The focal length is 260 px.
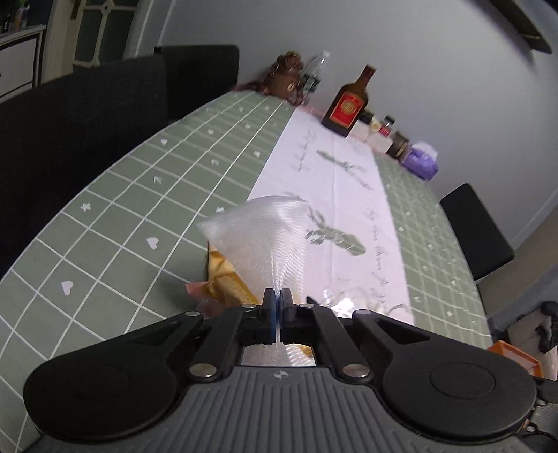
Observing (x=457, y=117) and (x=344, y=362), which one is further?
(x=457, y=117)

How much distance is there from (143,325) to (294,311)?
15.9 cm

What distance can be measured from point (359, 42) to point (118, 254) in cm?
94.3

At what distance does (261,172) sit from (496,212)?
4.195 feet

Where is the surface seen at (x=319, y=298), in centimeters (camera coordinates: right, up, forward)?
(4.8, -7.8, 30.5)

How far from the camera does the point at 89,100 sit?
9.33 inches

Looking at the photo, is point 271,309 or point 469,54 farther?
point 469,54

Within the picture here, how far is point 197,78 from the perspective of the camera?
1.637 feet

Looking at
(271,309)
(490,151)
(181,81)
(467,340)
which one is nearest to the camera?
(271,309)

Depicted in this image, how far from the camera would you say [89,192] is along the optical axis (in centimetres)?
25.6

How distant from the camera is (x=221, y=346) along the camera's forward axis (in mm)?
72

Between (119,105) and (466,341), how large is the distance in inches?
27.84

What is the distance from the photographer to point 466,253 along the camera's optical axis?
64.7 centimetres

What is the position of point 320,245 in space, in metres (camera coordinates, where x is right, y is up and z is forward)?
(0.058, -0.018, 0.372)

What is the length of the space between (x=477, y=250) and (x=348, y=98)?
1.984ft

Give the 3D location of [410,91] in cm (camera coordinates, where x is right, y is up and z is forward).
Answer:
(48.2, 52.5, 77.6)

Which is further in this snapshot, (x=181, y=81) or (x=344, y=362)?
(x=181, y=81)

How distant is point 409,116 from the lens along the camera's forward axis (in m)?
0.839

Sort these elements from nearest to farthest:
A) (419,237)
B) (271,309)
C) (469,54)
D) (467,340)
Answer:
(271,309), (467,340), (419,237), (469,54)

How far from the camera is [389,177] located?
2.358 ft

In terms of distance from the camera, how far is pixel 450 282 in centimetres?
47.1

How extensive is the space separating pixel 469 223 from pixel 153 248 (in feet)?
2.888

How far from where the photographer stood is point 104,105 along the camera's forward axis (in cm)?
26.6
